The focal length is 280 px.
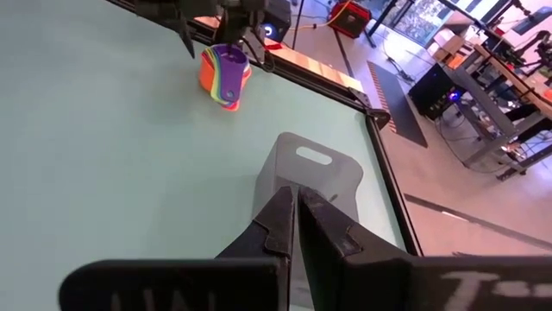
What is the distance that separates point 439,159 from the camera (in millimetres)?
2594

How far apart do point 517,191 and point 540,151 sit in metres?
0.455

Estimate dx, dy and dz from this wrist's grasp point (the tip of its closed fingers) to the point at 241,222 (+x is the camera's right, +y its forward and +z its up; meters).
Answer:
(-0.051, 0.244, -0.068)

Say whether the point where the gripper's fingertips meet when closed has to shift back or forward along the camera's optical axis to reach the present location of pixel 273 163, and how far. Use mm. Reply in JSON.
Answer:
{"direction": "forward", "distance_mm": 232}

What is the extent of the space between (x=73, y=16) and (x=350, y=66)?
115.50 inches

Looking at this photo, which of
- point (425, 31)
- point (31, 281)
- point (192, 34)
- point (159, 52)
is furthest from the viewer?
point (425, 31)

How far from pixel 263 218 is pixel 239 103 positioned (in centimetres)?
44.1

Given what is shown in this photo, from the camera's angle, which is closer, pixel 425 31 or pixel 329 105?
pixel 329 105

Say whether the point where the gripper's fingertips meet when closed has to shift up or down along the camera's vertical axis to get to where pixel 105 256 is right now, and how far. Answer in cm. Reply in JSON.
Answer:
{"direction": "down", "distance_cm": 7.9}

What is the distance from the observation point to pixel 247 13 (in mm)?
535

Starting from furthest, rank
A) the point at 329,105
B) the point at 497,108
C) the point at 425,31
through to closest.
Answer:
1. the point at 425,31
2. the point at 497,108
3. the point at 329,105

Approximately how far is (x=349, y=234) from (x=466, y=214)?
2631mm

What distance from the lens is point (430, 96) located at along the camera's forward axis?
3.049 metres

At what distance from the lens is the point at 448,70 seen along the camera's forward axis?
9.919 feet

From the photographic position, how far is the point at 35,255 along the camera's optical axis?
0.798 feet

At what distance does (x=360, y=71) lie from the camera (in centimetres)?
310.1

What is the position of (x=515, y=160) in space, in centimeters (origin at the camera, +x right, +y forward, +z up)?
(248.7, 286.3, -6.8)

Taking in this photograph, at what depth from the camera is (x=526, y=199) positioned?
2.894 m

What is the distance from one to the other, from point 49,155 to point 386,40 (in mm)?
4517

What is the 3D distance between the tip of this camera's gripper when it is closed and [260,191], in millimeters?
252

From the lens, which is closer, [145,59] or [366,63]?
[145,59]

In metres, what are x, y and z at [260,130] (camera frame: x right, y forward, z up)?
(-0.022, 0.480, 0.040)

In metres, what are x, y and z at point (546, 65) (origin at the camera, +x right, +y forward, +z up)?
(2.653, 2.715, 0.859)

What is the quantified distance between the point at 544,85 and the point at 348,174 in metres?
3.283

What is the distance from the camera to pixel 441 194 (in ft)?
7.251

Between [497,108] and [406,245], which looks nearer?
[406,245]

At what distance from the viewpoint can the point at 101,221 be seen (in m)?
0.283
